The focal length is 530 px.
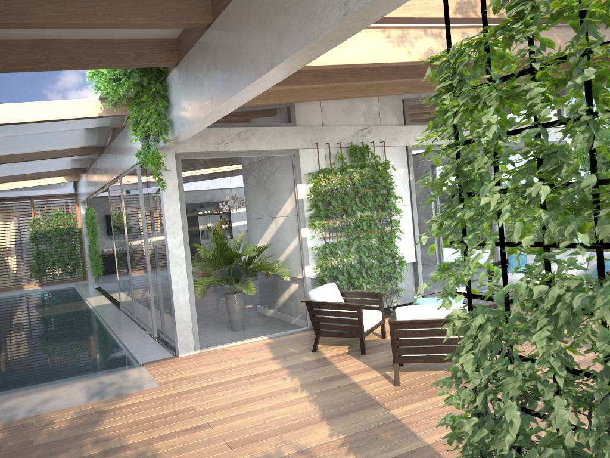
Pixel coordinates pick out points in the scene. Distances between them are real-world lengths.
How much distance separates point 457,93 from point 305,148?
576 centimetres

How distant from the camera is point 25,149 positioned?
10.2 m

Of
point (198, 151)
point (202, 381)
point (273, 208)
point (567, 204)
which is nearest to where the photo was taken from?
point (567, 204)

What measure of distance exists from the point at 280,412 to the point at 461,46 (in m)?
3.57

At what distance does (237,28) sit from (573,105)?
9.60 ft

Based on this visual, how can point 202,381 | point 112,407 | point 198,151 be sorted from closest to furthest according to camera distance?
1. point 112,407
2. point 202,381
3. point 198,151

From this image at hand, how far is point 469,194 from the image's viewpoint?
2.21 m

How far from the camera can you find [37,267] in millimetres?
17969

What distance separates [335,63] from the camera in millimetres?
5397

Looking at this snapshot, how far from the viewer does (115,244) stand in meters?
11.2

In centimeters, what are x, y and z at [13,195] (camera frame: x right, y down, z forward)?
(-984, -114, 1786)

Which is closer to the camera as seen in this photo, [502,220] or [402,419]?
[502,220]

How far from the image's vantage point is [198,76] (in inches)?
196

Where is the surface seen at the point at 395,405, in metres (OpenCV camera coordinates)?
(0.78, 1.53, 4.58)

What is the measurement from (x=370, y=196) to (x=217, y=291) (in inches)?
107

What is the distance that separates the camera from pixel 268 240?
753cm

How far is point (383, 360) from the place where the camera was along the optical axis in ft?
19.4

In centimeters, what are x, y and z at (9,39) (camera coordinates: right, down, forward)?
(-271, -174, 485)

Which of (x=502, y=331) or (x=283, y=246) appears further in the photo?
(x=283, y=246)

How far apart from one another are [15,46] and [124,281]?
6.51m

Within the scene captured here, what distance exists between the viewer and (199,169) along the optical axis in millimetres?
7079

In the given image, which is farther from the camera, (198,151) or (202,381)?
(198,151)

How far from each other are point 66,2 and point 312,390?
156 inches
